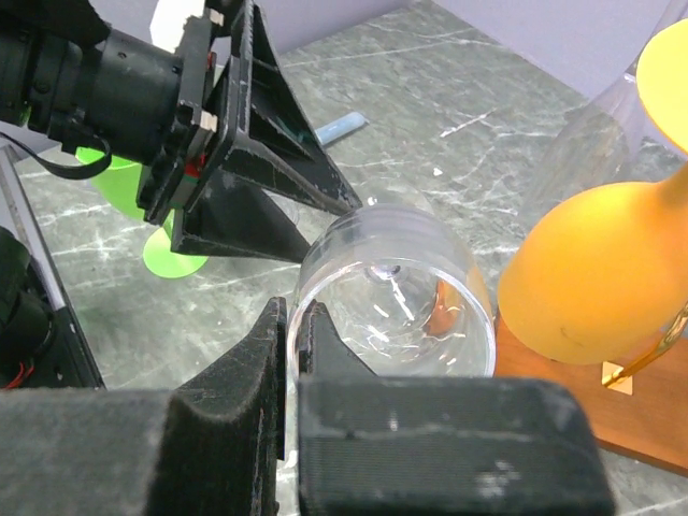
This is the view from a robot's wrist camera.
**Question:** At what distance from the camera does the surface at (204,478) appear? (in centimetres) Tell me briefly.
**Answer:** 4.5 centimetres or so.

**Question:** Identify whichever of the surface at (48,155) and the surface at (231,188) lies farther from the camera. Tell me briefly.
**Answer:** Farther: the surface at (48,155)

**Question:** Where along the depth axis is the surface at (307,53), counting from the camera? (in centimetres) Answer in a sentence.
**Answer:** It's roughly 71.6 centimetres from the lens.

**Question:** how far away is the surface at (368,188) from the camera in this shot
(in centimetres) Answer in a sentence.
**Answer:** It's 55.9 centimetres away.

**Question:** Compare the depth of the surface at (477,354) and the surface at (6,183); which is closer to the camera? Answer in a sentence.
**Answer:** The nearer one is the surface at (477,354).

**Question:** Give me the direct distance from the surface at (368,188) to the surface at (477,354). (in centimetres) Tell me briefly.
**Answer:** Somewhere around 41.6 centimetres.

